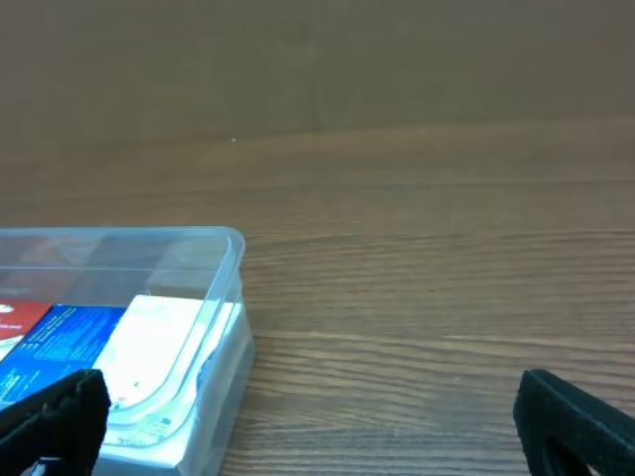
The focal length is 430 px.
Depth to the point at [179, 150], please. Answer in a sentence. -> Along the camera's viewing axis, the point at [179, 150] is 63.7 centimeters out.
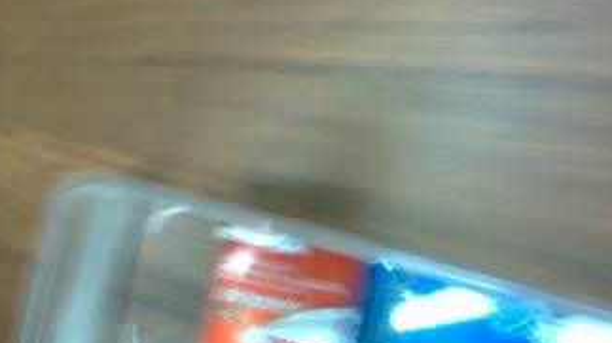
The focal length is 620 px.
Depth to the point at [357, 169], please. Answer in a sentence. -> Along the camera's viewing axis, the point at [357, 169] is 34.4 centimeters out.
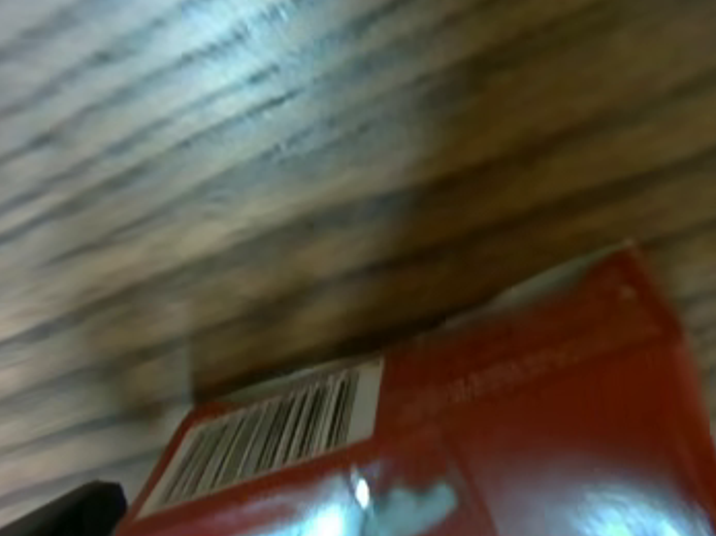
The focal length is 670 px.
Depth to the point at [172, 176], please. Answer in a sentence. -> Along the camera's viewing axis, the point at [172, 176] is 9.0 centimeters out.
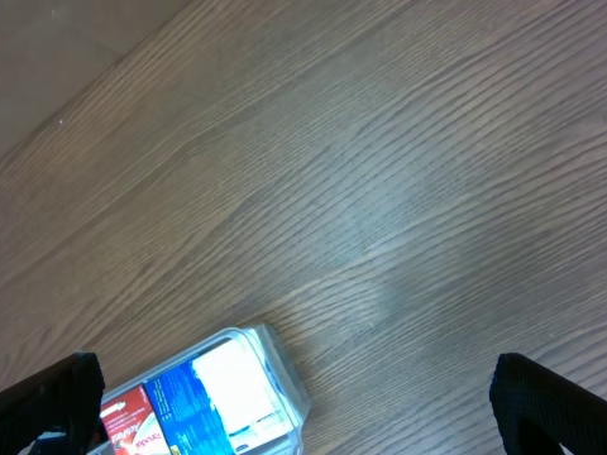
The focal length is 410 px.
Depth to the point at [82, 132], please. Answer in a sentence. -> Along the camera's viewing axis, the point at [82, 132] is 54.2 centimeters out.
